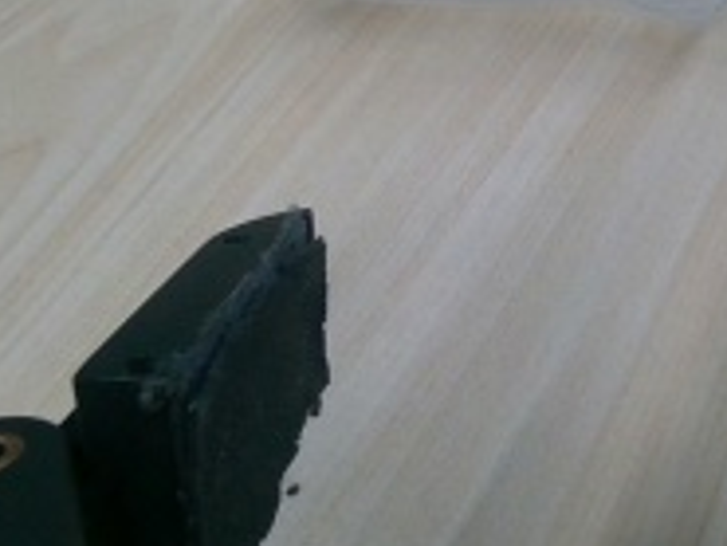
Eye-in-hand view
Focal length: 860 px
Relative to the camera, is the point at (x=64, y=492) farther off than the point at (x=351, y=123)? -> No
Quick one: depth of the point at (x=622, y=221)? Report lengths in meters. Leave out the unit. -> 0.158
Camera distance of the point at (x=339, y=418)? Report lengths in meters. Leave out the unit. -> 0.151
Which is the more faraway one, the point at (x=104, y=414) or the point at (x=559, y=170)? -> point at (x=559, y=170)
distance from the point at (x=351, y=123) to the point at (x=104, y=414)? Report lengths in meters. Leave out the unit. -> 0.119
